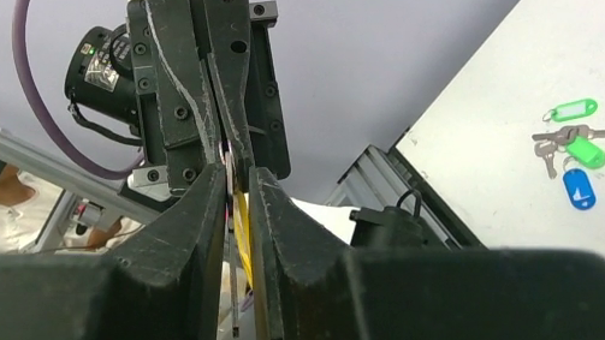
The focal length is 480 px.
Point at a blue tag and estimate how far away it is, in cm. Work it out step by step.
Position in the image: (581, 196)
Opposite edges: (571, 169), (586, 208)
Span in pixels = √((586 - 571)² + (208 - 169)²) = 42 px
True span ≈ 4.5 cm
Distance = focal length × true span / span in pixels = 480 × 4.5 / 42 = 51.4 cm
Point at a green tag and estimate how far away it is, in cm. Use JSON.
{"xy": [581, 107], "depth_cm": 54.0}
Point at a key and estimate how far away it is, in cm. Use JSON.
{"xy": [544, 148], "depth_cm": 55.4}
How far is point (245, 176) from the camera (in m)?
0.157
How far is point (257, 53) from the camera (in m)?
0.259
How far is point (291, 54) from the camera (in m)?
0.737
